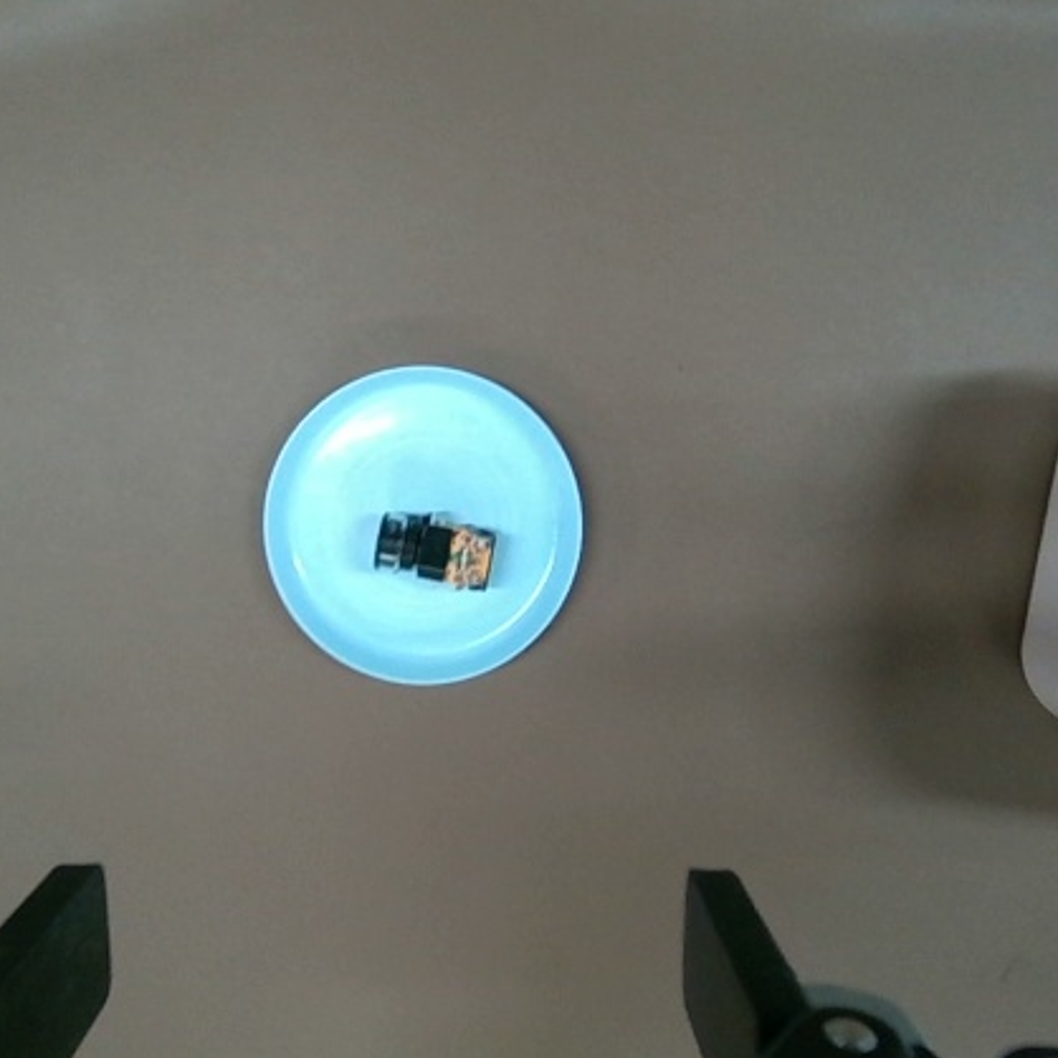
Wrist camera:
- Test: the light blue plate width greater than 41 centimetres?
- no
